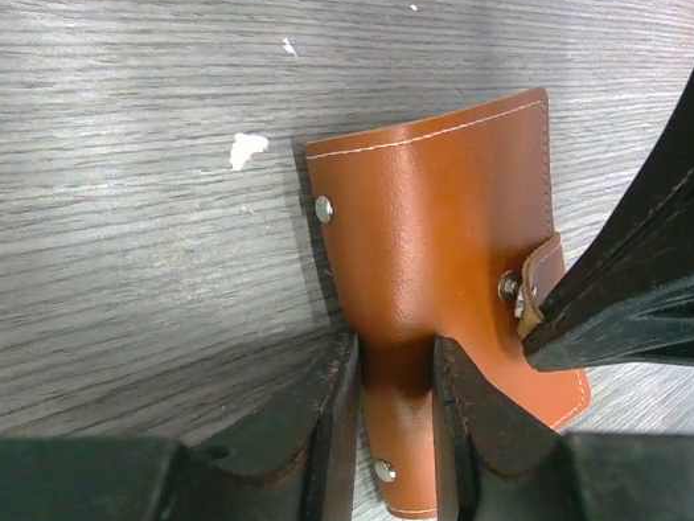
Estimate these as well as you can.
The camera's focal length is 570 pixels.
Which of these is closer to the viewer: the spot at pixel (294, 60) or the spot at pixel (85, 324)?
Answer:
the spot at pixel (85, 324)
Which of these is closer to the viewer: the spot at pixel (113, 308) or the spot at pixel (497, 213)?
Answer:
the spot at pixel (113, 308)
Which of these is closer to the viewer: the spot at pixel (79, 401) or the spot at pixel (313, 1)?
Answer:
the spot at pixel (79, 401)
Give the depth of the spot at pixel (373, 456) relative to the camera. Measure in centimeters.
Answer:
15.6 centimetres
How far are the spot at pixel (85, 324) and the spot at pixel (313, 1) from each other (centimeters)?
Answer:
9.1 centimetres
